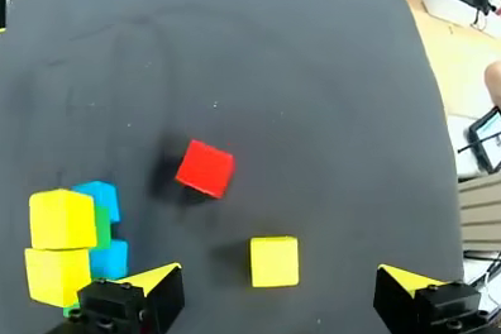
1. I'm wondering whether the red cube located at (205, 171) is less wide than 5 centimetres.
yes
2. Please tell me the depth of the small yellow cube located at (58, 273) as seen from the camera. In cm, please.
approx. 9.5 centimetres
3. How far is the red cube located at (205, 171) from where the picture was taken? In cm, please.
approx. 17.2 centimetres
